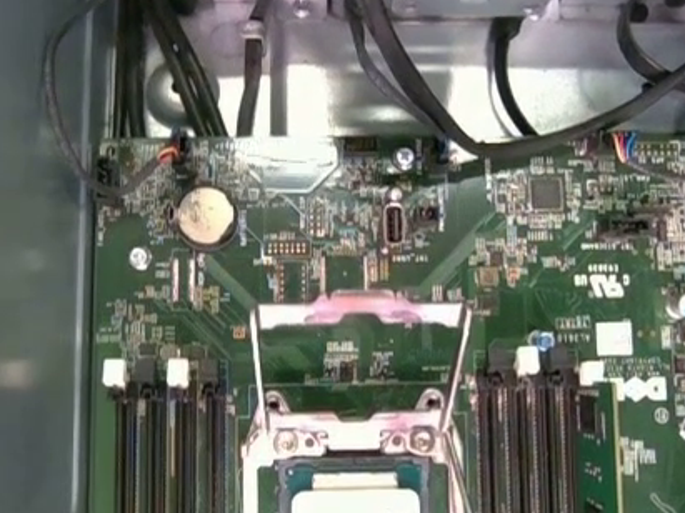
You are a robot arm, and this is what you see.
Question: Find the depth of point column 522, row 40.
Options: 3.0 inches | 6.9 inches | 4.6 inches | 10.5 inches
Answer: 10.5 inches

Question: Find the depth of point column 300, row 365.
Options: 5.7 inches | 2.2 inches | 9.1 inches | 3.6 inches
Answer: 9.1 inches

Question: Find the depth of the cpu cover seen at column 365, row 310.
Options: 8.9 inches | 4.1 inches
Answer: 8.9 inches

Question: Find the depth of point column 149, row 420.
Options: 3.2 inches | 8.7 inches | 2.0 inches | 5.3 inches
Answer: 8.7 inches

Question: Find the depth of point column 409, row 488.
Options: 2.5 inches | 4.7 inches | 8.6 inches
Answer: 8.6 inches

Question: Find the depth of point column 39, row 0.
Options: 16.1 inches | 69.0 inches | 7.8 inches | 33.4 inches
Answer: 7.8 inches

